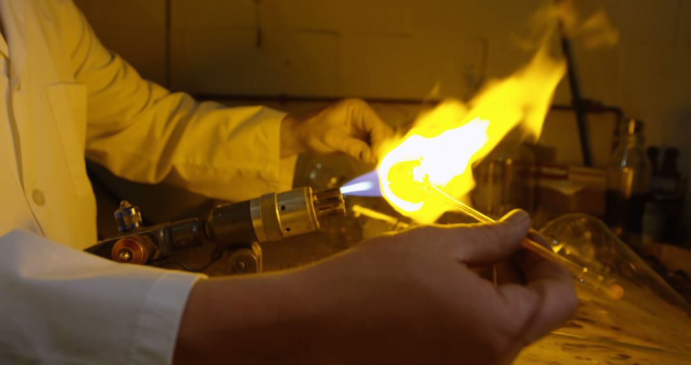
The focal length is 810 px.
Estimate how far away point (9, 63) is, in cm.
93.4
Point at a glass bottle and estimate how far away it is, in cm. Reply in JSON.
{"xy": [628, 184], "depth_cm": 130.1}
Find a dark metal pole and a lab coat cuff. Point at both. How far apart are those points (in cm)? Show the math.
Dark metal pole: pixel (577, 97), depth: about 141.6 cm
Lab coat cuff: pixel (275, 155), depth: about 112.4 cm
Gap across the image: about 51.6 cm
Depth gap = 141.6 - 112.4 = 29.2 cm
Total distance = sqrt(gap across the image^2 + depth gap^2) = sqrt(51.6^2 + 29.2^2) = 59.3 cm
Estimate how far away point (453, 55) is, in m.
1.441
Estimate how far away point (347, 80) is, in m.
1.457
